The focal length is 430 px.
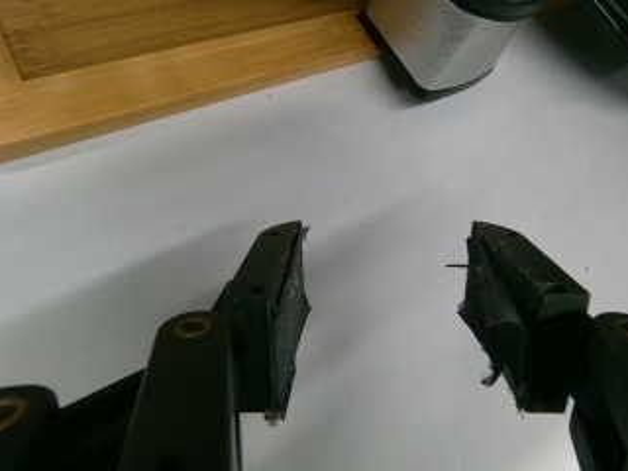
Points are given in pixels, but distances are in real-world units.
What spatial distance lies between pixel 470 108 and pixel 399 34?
5.5cm

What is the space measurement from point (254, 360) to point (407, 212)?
115 millimetres

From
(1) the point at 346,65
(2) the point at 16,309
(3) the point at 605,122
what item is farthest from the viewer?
(3) the point at 605,122

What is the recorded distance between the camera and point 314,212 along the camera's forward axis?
0.165 meters

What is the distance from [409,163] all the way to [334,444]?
0.114 m

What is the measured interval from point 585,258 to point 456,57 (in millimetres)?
111

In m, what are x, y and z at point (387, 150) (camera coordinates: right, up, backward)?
(0.032, 0.037, -0.182)

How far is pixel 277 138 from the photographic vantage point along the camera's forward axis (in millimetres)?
171

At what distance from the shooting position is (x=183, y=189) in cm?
15.6

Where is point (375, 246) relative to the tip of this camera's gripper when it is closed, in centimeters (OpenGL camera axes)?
(0.5, 0.3, -5.4)

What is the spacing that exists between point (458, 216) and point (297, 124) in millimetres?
78

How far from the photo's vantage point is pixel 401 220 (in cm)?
17.3

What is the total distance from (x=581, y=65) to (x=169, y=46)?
22.0cm

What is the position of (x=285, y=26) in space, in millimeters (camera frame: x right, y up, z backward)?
(-11, 86, -177)

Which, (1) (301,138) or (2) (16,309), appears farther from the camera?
(1) (301,138)

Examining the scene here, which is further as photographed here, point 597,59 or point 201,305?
point 597,59

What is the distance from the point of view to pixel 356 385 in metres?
0.148

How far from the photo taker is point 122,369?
134 mm

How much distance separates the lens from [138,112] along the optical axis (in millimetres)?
154

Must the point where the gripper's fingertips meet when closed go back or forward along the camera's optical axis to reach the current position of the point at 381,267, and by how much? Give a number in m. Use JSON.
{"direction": "forward", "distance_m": 0.052}

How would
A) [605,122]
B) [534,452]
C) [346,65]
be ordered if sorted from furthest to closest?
[605,122] > [346,65] > [534,452]

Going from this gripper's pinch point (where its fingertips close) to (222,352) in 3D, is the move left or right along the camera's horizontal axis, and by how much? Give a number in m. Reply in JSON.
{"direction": "left", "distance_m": 0.033}

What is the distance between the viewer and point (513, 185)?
19.2cm

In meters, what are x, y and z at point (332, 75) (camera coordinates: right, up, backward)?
(0.008, 0.070, -0.187)

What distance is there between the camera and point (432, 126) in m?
0.192

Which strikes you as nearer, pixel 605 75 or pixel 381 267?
pixel 381 267

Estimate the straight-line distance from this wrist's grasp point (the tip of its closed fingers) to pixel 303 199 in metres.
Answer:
0.062
